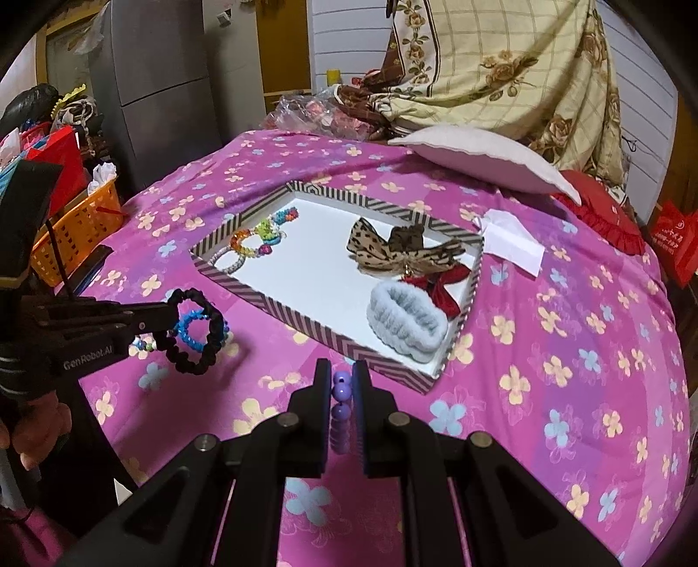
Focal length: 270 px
What's the distance to the surface at (316, 273) from the camera position (millimetres)? Digits only.
Answer:
329
distance the pink cushion located at (480, 157) and the white paper located at (511, 244)
Give it in millimetres. Digits only.
Answer:
221
Can you tell me whether the surface at (259, 93) or the white paper located at (511, 244) is closer to the camera?
Answer:
white paper located at (511, 244)
How far does the camera sit from the surface at (320, 86) (millimetres)? Digits only.
Answer:
1034
Determine the distance from the red bow located at (444, 301) to the surface at (316, 273). Give it in millimetres. Digits only.
Answer:
156
